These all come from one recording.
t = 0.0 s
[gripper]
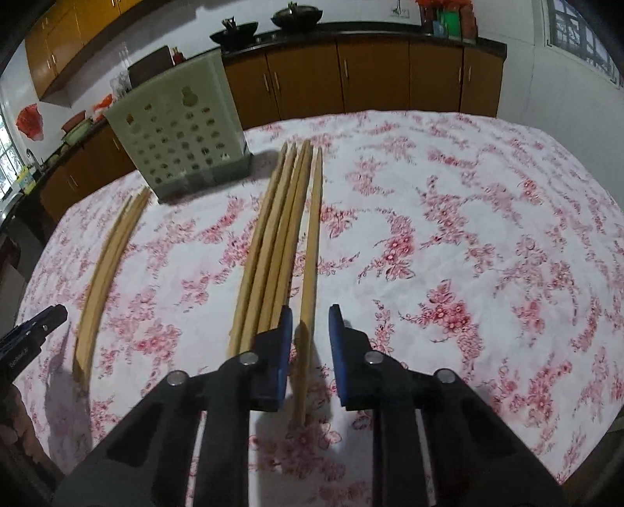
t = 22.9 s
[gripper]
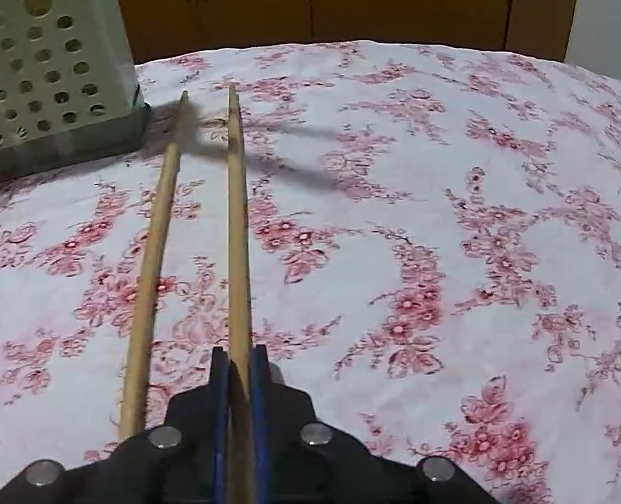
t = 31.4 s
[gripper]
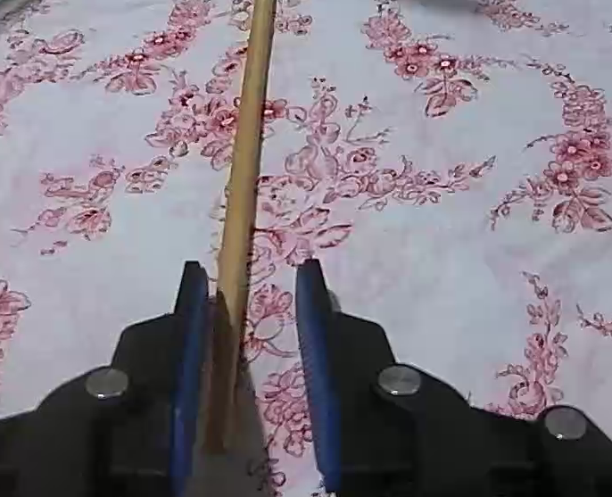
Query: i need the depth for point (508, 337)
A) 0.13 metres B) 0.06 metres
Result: A
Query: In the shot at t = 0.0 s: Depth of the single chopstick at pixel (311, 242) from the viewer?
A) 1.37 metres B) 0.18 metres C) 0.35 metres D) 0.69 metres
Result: B
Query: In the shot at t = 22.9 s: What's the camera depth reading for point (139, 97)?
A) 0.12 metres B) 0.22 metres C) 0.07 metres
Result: B
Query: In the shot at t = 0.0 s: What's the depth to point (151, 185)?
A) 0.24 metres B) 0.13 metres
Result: A
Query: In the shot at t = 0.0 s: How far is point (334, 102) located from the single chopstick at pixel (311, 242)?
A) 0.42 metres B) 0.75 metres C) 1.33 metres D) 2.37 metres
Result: C
